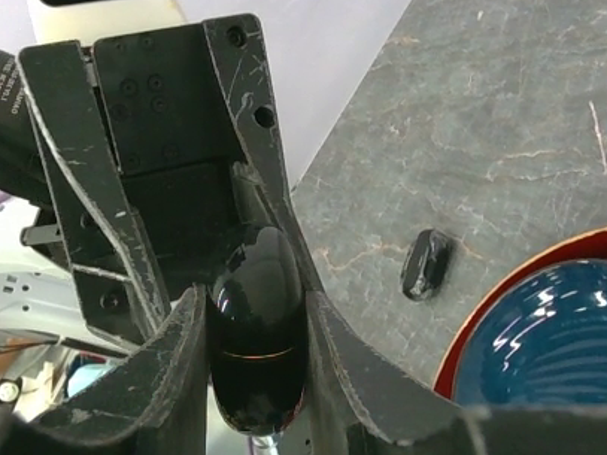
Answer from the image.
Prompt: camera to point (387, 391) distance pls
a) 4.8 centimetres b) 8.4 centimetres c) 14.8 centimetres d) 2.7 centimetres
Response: b

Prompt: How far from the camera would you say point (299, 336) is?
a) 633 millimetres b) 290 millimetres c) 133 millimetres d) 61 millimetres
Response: c

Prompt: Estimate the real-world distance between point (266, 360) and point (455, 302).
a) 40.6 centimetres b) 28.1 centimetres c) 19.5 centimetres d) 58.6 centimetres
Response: a

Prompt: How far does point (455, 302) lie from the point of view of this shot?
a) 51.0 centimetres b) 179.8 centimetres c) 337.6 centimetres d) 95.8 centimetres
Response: a

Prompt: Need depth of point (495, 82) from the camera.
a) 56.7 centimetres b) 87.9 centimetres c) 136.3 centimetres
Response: a

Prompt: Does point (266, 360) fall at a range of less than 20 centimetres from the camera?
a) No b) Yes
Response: b

